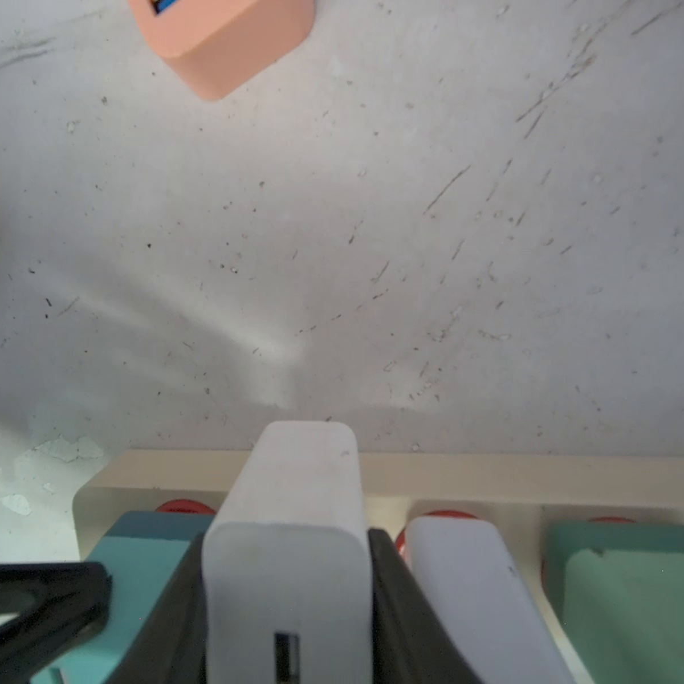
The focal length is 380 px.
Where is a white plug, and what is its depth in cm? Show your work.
Position in the image: (288, 571)
Edges: (202, 552), (369, 552)
Apparent span = 369 - 202 = 167 px
True span ≈ 3.1 cm
Distance = focal length * true span / apparent span = 380 * 3.1 / 167 = 7.1 cm
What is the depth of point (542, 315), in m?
0.126
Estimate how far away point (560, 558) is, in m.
0.114
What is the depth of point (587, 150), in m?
0.115
